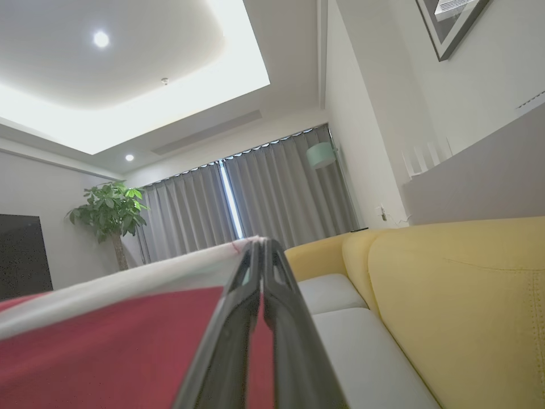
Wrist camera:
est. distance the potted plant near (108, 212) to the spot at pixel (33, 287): 1.05 metres
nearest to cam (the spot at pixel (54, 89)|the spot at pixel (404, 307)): The spot at pixel (404, 307)
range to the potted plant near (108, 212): 3.01 metres
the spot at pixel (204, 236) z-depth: 3.77 metres
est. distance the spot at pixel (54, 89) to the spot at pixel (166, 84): 0.94 metres
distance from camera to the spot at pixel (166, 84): 2.70 metres
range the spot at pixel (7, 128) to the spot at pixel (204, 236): 2.30 metres
